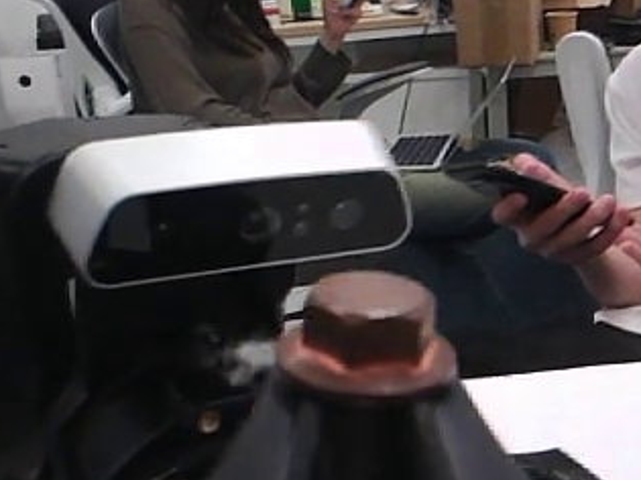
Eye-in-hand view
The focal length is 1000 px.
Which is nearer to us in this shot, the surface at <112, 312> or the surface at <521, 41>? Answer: In this photo, of the surface at <112, 312> and the surface at <521, 41>, the one closer to the camera is the surface at <112, 312>.
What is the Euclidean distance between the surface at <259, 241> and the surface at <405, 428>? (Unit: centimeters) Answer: The vector from the surface at <259, 241> to the surface at <405, 428> has a length of 11 cm.
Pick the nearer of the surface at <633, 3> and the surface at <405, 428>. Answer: In this photo, of the surface at <633, 3> and the surface at <405, 428>, the one closer to the camera is the surface at <405, 428>.
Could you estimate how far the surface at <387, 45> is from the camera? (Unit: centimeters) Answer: The camera sees the surface at <387, 45> at a depth of 222 cm.
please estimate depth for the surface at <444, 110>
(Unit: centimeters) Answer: Seen from the camera, the surface at <444, 110> lies at a depth of 218 cm.
